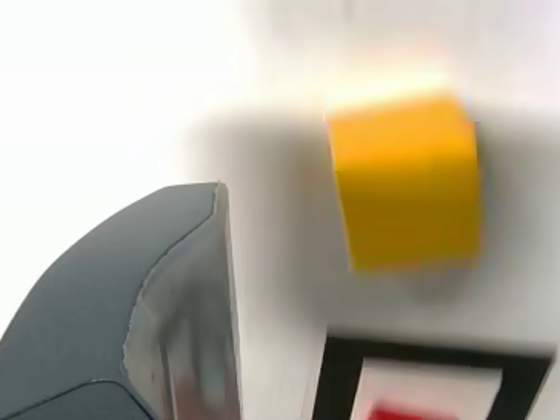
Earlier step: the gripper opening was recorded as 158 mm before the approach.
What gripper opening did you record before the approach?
The gripper opening was recorded as 158 mm.

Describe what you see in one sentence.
A yellow-orange block sits on a pale surface near a black frame with something red inside it, with a grey gripper finger at the lower left.

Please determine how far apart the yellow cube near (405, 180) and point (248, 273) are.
0.089 m

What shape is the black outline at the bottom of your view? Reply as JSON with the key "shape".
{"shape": "rectangle"}

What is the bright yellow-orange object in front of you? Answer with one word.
Block

